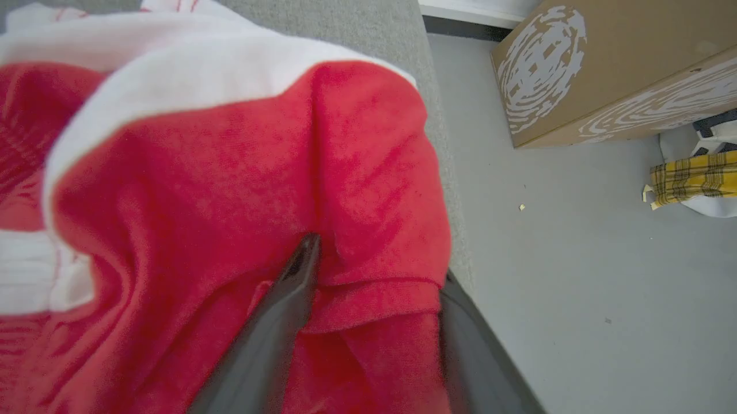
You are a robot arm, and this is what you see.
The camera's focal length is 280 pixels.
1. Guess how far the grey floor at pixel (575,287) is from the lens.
about 53.2 centimetres
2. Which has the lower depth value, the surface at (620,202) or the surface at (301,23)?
the surface at (301,23)
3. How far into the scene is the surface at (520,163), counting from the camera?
about 54.1 centimetres
